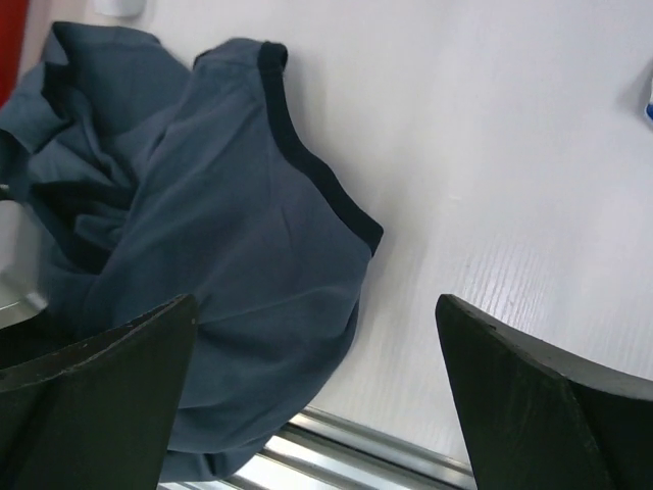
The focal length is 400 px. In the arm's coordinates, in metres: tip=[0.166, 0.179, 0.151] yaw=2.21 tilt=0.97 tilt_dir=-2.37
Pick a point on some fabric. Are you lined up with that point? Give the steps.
Fabric: at (168, 176)
Where the gripper would land if lowered straight down: (349, 294)
Gap right in the image ≈ -0.114 m
Gap up in the image ≈ 0.075 m
Image right, in the arm's axes = (cos(yaw), sin(yaw)) = (cos(2.21), sin(2.21)) = (-0.597, 0.803)
Image up, in the arm's axes = (-sin(yaw), cos(yaw)) = (-0.803, -0.597)
Move = gap right * image right + gap up * image up = -0.114 * (-0.597, 0.803) + 0.075 * (-0.803, -0.597) = (0.008, -0.136) m
Target = tip + move = (0.166, 0.179) + (0.008, -0.136) = (0.174, 0.043) m
Distance to move = sqrt(0.008^2 + (-0.136)^2) = 0.136 m
Lined up (within 0.02 m)? 0.136 >= 0.02, so no
